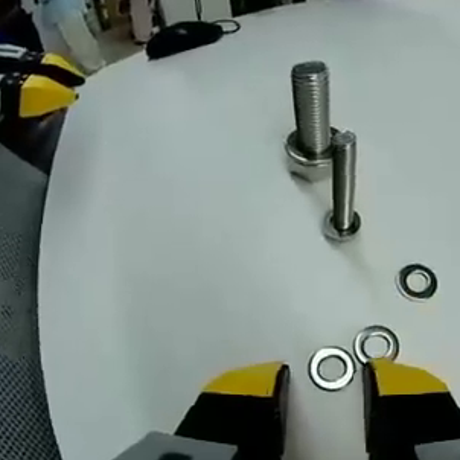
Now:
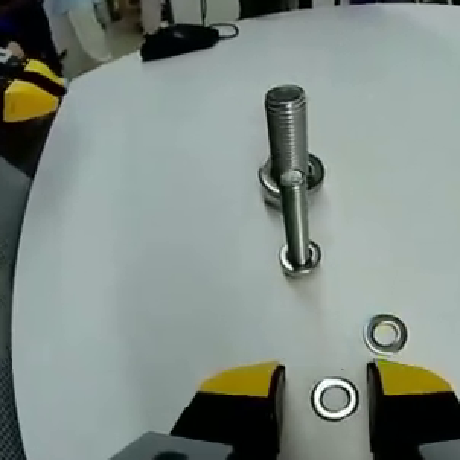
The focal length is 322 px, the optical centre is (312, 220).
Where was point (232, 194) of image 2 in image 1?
[257, 169]
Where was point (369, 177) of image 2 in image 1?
[385, 147]
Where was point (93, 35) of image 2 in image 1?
[85, 45]
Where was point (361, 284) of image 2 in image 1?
[390, 239]
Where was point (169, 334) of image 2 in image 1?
[209, 300]
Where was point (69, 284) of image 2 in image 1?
[98, 266]
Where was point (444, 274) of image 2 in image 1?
out of view
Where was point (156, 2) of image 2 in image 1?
[146, 8]
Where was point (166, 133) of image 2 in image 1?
[184, 121]
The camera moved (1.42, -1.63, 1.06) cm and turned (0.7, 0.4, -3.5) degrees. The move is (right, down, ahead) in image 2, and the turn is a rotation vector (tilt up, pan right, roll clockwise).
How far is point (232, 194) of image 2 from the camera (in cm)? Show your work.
In image 1: (257, 169)
Lens distortion: small
Without the rotation = (257, 169) rotated by (-0.7, -0.4, 3.5) degrees = (258, 170)
Parallax in x = 258 - 232 = 26 px
Pixels from centre = 258 - 312 = -54 px
Depth = (focal length · move right - pixels from centre · move ahead) / parallax = (322 · 1.42 - (-54) · 1.06) / 26 = (457.24 - (-57.24)) / 26 = 514.48 / 26 = 19.8 cm
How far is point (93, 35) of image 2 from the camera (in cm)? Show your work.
In image 1: (85, 45)
Lens distortion: too large to triangulate
Estimated depth ≈ 199.6 cm
